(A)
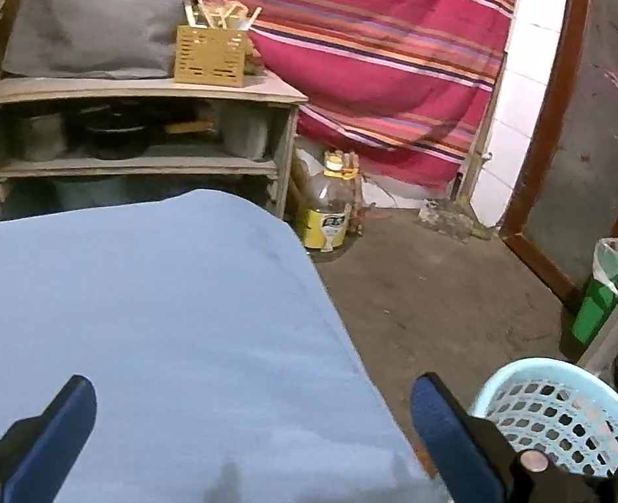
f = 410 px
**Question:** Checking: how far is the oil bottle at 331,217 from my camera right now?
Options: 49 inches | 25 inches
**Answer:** 49 inches

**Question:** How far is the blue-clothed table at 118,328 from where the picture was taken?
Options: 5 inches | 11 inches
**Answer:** 11 inches

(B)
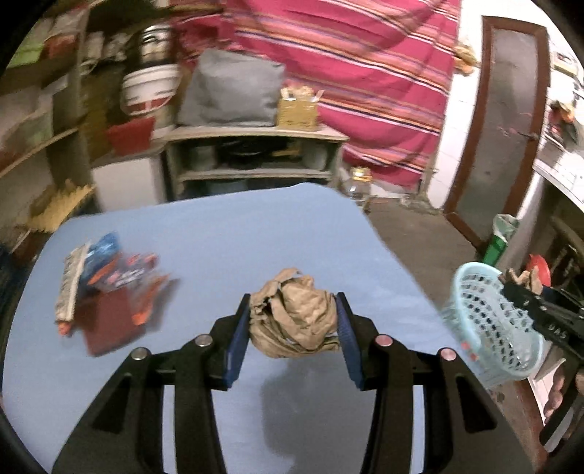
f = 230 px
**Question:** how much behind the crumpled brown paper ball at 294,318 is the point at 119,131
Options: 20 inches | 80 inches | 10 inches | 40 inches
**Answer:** 20 inches

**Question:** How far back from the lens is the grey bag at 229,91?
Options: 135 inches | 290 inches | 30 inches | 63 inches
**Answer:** 30 inches

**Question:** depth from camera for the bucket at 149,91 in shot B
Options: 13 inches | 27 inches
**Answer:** 27 inches

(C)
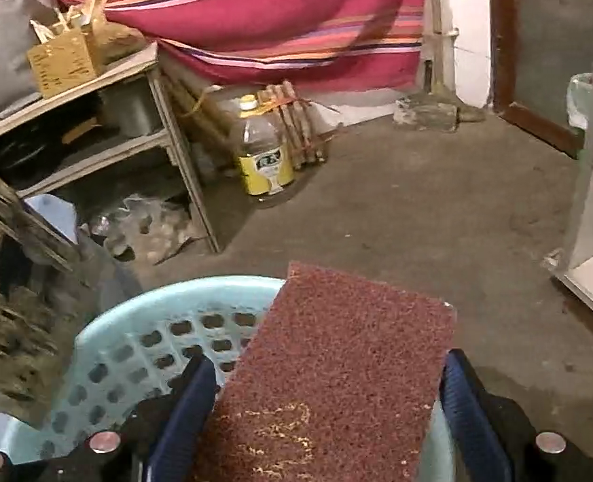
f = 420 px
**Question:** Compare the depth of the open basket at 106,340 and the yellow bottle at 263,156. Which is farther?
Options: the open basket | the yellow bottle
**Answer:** the yellow bottle

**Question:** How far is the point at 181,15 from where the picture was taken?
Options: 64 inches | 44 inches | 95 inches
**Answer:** 44 inches

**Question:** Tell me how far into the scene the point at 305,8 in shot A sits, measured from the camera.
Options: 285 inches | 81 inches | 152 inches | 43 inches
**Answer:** 43 inches

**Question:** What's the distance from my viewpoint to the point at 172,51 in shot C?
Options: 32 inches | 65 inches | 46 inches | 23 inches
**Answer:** 46 inches

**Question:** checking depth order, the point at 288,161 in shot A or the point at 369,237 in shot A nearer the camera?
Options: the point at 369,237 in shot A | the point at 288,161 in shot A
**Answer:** the point at 288,161 in shot A

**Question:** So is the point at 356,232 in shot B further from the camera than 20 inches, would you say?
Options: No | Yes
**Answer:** No

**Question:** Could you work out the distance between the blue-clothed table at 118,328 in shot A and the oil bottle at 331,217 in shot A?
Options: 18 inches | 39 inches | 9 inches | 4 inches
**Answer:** 39 inches

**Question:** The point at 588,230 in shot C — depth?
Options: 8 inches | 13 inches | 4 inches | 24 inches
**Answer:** 24 inches

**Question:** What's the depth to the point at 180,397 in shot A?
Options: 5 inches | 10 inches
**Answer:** 10 inches

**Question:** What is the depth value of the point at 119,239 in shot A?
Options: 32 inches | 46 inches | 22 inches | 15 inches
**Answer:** 15 inches

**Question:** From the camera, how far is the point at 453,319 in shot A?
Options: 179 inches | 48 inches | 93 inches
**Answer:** 48 inches

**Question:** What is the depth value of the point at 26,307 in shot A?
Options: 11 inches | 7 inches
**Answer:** 11 inches

